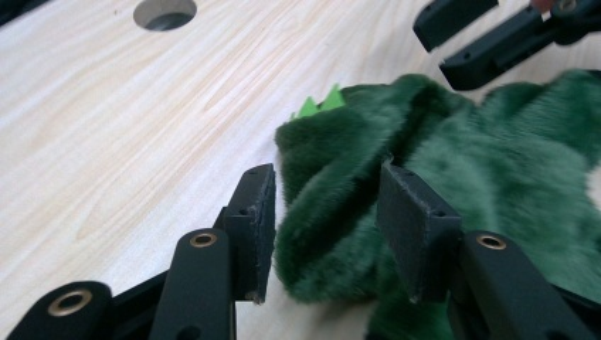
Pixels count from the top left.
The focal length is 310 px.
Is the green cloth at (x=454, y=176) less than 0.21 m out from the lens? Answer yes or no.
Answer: Yes
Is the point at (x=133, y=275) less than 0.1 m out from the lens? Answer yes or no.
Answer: No
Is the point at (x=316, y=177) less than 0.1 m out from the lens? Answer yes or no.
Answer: No
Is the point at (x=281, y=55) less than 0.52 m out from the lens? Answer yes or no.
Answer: Yes
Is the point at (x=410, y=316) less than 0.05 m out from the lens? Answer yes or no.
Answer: No
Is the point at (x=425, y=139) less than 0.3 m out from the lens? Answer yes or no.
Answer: Yes
